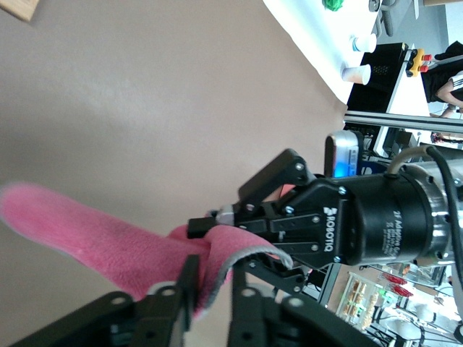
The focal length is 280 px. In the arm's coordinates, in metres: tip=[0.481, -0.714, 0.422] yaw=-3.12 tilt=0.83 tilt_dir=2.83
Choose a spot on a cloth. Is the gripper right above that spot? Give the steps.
Cloth: pixel (95, 231)
Spot straight below the gripper: (37, 158)
Offset right in the picture ≈ -0.037 m, ignoring height (the point only appears right of the landing spot because of the viewpoint)
Offset up in the picture ≈ 0.020 m, ignoring height (the point only appears below the landing spot because of the viewpoint)
Picture right, in the arm's axes = (cos(yaw), sin(yaw)) = (cos(-3.12), sin(-3.12)) = (-1.000, -0.022)
Picture up, in the arm's axes = (-sin(yaw), cos(yaw)) = (0.022, -1.000)
Move = offset right * picture right + offset up * picture up = -0.037 * (-1.000, -0.022) + 0.020 * (0.022, -1.000) = (0.037, -0.019) m
Target = tip + move = (0.481, -0.714) + (0.037, -0.019) = (0.518, -0.733) m
Distance to move = sqrt(0.037^2 + (-0.019)^2) = 0.042 m
Lined up (within 0.02 m)? 0.042 >= 0.02, so no
